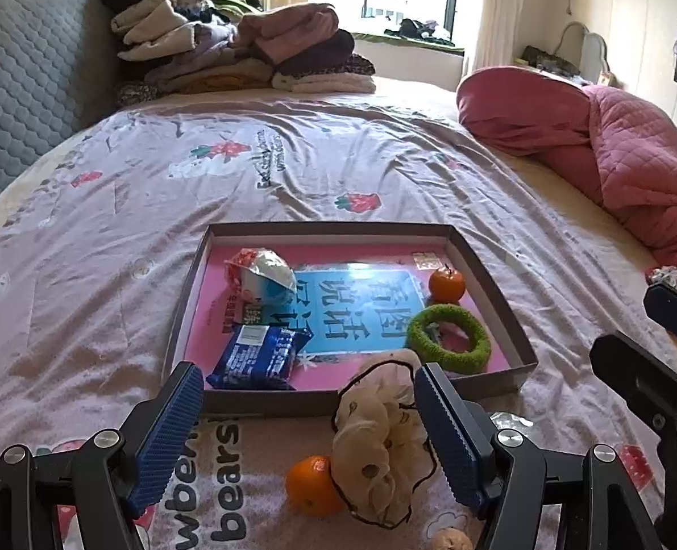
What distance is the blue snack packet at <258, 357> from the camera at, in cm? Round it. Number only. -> 25
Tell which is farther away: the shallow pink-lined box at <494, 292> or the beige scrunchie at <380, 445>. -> shallow pink-lined box
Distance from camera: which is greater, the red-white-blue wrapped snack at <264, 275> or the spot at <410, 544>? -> red-white-blue wrapped snack at <264, 275>
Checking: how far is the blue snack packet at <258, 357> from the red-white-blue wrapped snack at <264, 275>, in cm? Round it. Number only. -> 8
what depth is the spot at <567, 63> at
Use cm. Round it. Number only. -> 222
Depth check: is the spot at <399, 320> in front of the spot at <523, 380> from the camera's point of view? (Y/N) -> N
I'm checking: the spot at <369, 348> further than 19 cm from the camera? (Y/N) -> Y
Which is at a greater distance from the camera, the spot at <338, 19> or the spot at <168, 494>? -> spot at <338, 19>
